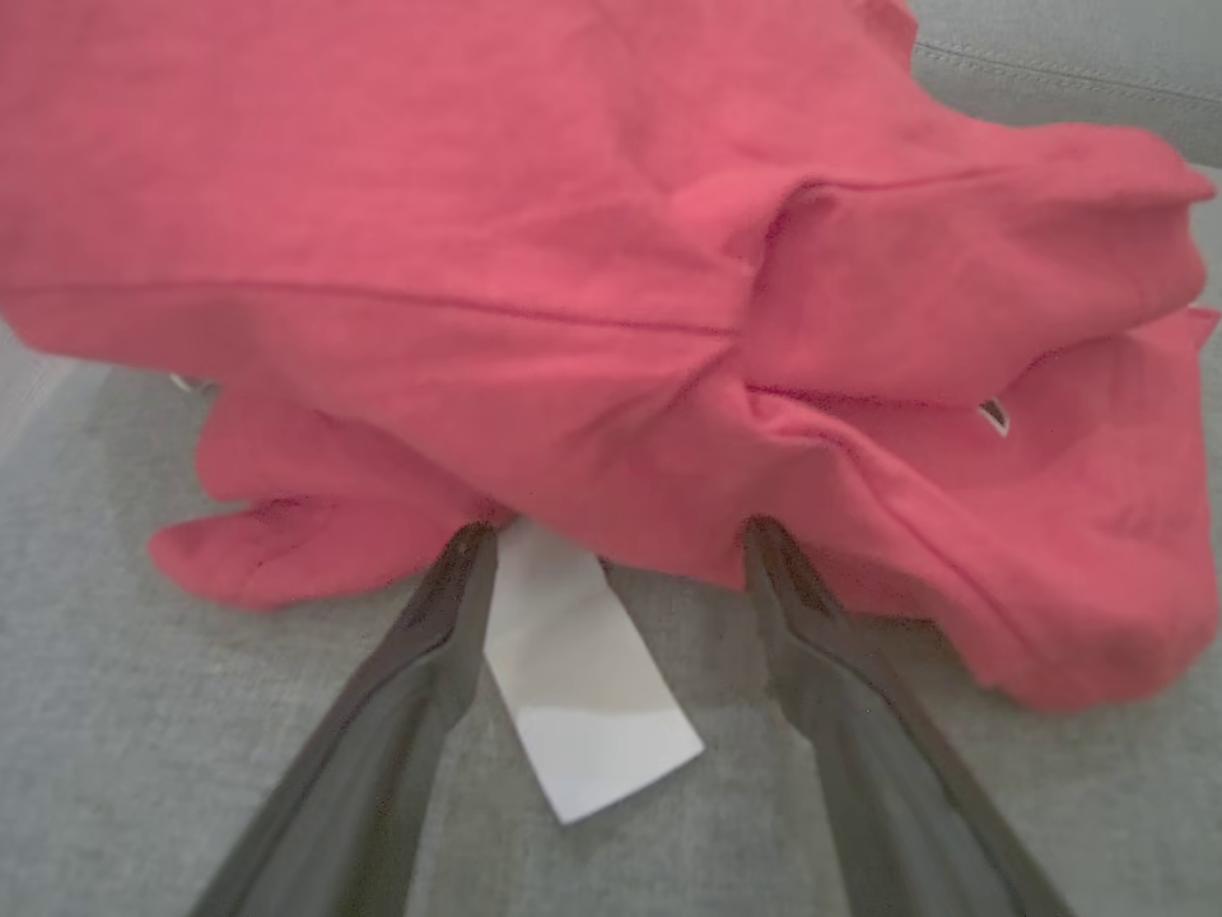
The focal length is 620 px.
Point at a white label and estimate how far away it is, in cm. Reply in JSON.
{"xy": [586, 680], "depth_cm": 10.6}
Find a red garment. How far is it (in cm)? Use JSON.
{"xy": [592, 280], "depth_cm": 7.4}
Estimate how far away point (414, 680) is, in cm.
7.4
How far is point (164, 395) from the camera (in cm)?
14.6
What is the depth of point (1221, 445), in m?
0.133
